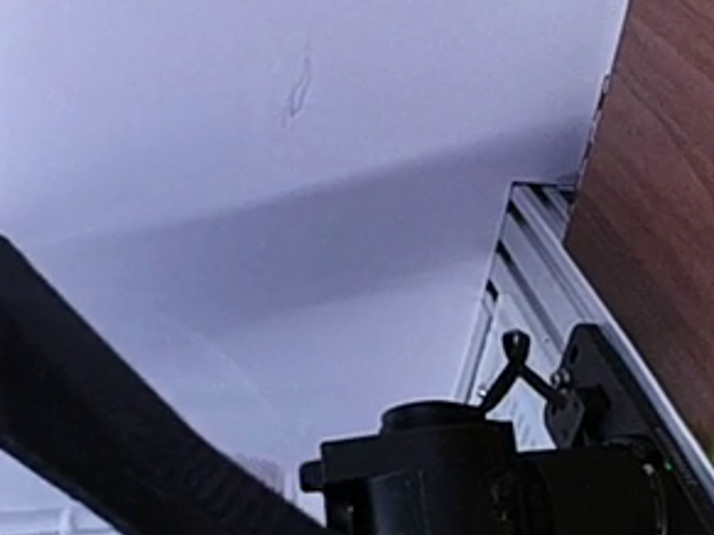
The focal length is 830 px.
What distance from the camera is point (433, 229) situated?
517 mm

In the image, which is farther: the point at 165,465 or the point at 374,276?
the point at 374,276

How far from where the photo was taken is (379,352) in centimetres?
56.7

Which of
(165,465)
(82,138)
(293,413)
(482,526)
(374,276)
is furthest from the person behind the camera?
(293,413)

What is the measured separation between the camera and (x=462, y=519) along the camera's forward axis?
0.284 m

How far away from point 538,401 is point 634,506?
0.143 metres

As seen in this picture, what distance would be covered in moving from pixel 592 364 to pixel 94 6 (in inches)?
12.12

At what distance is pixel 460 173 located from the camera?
49.6cm

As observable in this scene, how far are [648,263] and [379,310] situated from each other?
21.7 centimetres

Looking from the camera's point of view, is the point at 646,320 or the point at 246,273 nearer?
the point at 646,320

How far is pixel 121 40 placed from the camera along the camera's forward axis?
41.3 centimetres

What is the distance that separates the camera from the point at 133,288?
502mm

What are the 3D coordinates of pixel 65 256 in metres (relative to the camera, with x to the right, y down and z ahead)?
(-0.174, -0.009, 0.479)

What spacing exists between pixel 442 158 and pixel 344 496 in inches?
9.79

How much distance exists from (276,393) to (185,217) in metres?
0.156

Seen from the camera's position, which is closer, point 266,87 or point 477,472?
point 477,472

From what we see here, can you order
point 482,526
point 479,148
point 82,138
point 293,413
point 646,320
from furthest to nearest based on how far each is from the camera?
point 293,413
point 479,148
point 82,138
point 646,320
point 482,526

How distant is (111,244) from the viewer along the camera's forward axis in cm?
48.2

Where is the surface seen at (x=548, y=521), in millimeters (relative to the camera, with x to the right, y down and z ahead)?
(77, 99, 314)

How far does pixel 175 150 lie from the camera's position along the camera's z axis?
1.493 feet

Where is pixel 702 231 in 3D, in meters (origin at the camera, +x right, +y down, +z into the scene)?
(0.144, -0.017, 0.327)

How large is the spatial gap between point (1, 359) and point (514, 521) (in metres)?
0.248

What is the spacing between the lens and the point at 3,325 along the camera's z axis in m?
0.086
